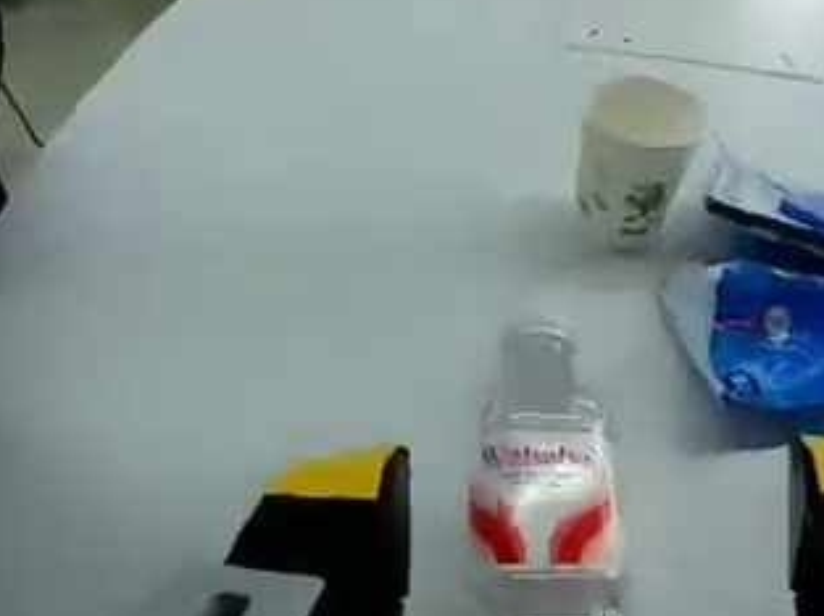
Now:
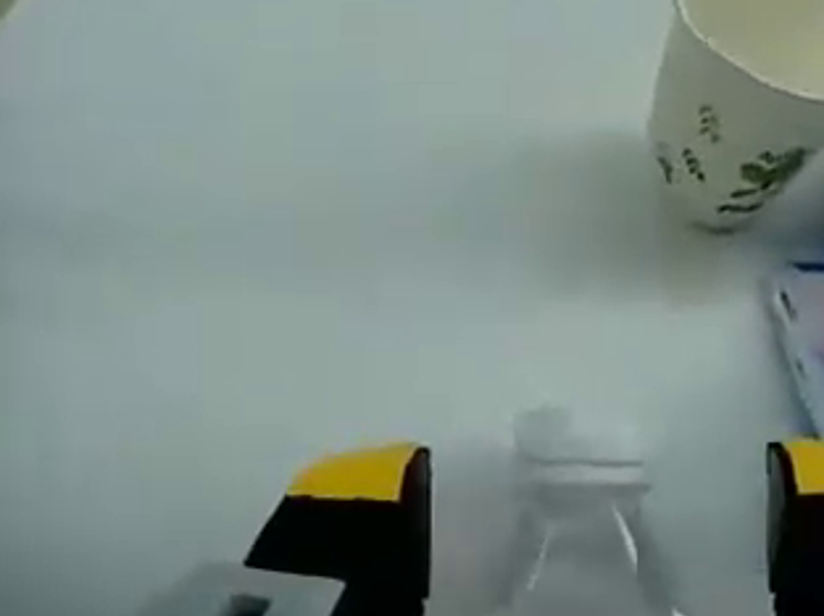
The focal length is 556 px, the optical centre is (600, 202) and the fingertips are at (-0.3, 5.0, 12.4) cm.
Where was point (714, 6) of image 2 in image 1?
[606, 110]
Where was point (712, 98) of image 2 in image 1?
[603, 159]
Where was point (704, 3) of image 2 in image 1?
[601, 110]
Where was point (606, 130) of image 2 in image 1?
[543, 195]
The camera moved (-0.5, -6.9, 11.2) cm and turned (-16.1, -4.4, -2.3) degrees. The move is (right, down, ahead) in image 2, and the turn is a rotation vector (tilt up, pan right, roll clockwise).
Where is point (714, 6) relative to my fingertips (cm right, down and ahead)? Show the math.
Match in image 1: (606, 110)
Lens distortion: too large to triangulate
Estimated depth ≈ 16.3 cm
Right of the camera ≈ 3.6 cm
Down from the camera ≈ -6.1 cm
From the fingertips = (right, down, depth) - fingertips = (3.6, -6.1, 16.3) - (-0.3, 5.0, 12.4) = (3.9, -11.1, 3.9) cm
Between the fingers? no
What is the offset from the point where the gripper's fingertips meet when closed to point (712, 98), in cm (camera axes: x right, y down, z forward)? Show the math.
Match in image 1: (603, 159)
Lens distortion: small
Without the rotation = (603, 159) rotated by (16.1, 4.4, 2.3) degrees = (653, -6)
Shift in y = -6 - 98 = -104 px
Pixels from centre = -6 - 202 = -208 px
Depth = (focal length × move down - pixels from centre × move ahead) / shift = (556 × (-6.9) - (-208) × 11.2) / (-104) = (-3836.4 - (-2329.6)) / (-104) = -1506.8 / (-104) = 14.5 cm
Right of the camera = (x - centre x) × depth / focal length = (712 - 600) × 14.5 / 556 = 2.9 cm
Down from the camera = (y - centre y) × depth / focal length = (98 - 202) × 14.5 / 556 = -2.7 cm
From the fingertips = (right, down, depth) - fingertips = (2.9, -2.7, 14.5) - (-0.3, 5.0, 12.4) = (3.2, -7.7, 2.1) cm
Between the fingers? no
